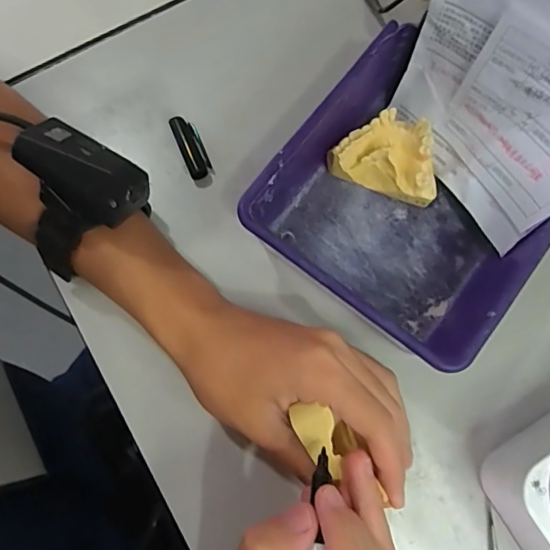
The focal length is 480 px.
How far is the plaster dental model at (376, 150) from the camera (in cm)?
33.3
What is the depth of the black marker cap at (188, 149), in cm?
35.1
